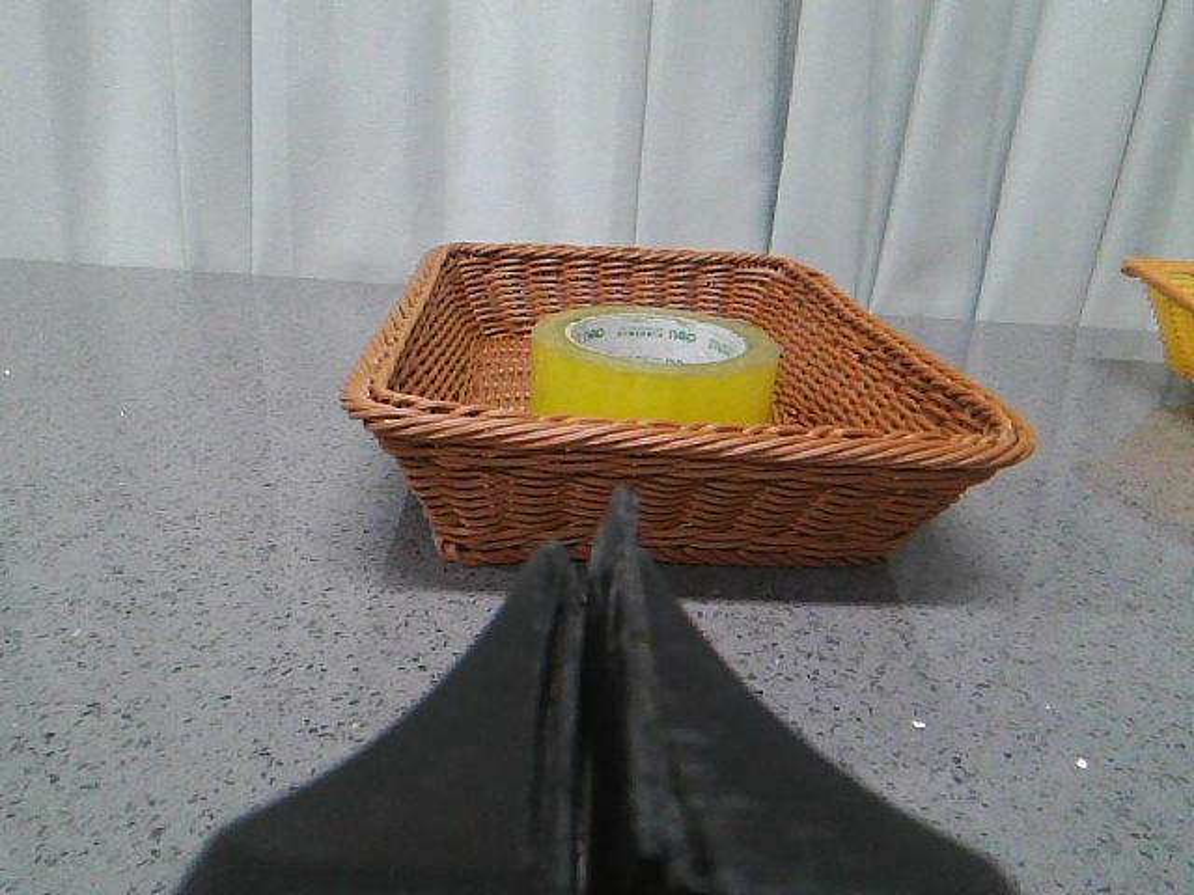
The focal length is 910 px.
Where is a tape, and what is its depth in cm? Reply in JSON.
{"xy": [653, 364], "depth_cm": 36.9}
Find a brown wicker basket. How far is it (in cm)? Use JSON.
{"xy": [691, 489], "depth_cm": 30.9}
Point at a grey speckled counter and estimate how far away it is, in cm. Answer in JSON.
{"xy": [189, 618], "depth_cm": 29.5}
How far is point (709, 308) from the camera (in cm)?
61.3
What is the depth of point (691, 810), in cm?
6.4
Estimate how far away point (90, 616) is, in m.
0.293
